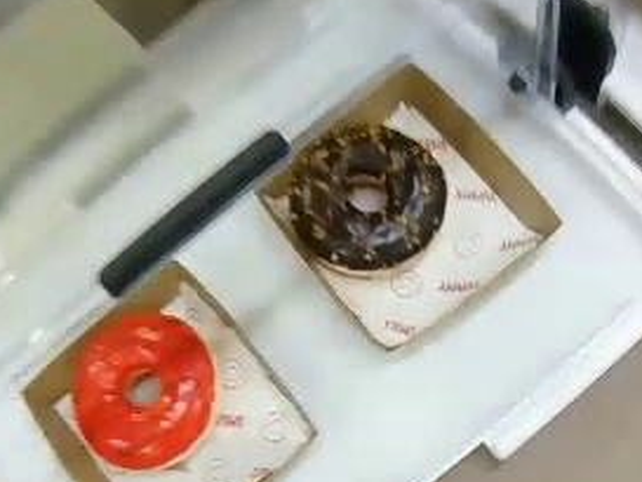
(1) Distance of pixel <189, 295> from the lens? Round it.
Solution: 52 cm
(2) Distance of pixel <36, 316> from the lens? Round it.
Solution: 54 cm
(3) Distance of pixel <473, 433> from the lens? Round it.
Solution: 47 cm
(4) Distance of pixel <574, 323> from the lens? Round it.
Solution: 49 cm
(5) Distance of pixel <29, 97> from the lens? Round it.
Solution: 61 cm
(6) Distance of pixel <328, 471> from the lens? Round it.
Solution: 48 cm
